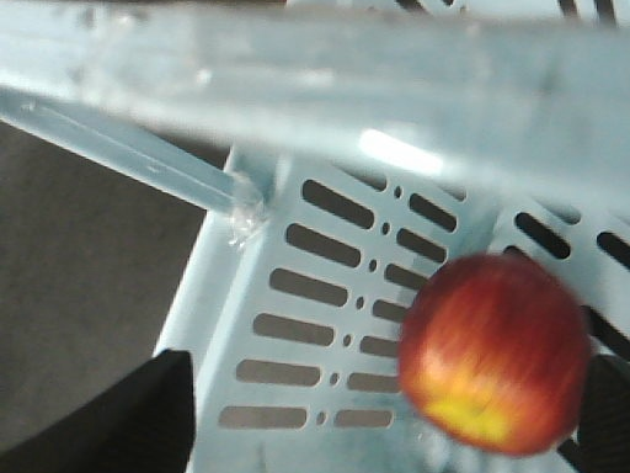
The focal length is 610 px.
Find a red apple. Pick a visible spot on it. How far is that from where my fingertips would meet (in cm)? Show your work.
Where the fingertips would meet: pixel (400, 409), depth ≈ 12.0 cm
Red apple: pixel (496, 345), depth ≈ 22.3 cm
Ahead = object depth − fingertip depth = 22.3 − 12.0 = 10.3 cm
Right of the fingertips ≈ 3.5 cm
Down from the fingertips ≈ 0.2 cm
Total distance = √(ahead² + right² + down²) = √(10.3² + 3.5² + 0.2²) = 10.9 cm
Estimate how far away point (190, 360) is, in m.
0.111
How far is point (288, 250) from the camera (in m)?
0.205
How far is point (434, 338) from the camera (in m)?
0.233
